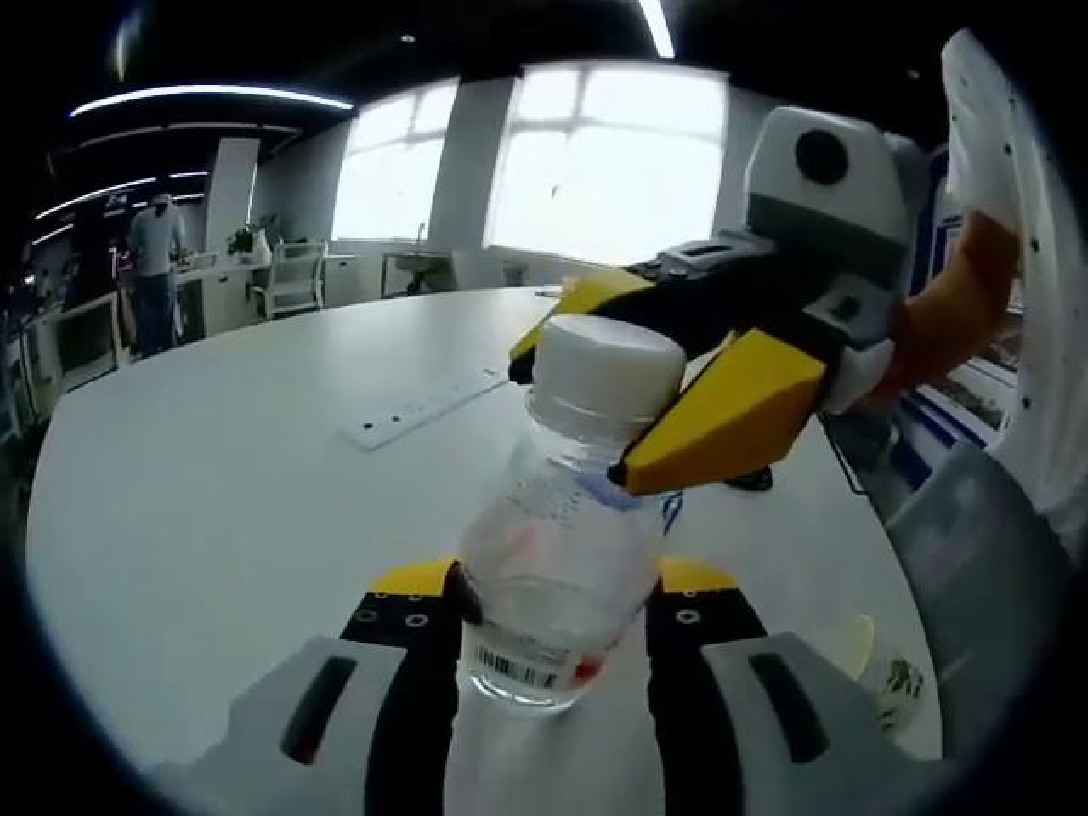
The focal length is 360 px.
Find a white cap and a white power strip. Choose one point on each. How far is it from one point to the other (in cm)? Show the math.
White cap: pixel (606, 374), depth ≈ 6.5 cm
White power strip: pixel (376, 429), depth ≈ 33.3 cm
Offset in the image plane ≈ 19.4 cm
Depth offset = 33.3 − 6.5 = 26.8 cm
Straight-line distance = √(offset in the image plane² + depth offset²) = √(19.4² + 26.8²) = 33.1 cm
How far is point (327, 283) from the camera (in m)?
2.550
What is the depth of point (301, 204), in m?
3.502
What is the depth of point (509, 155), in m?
2.462
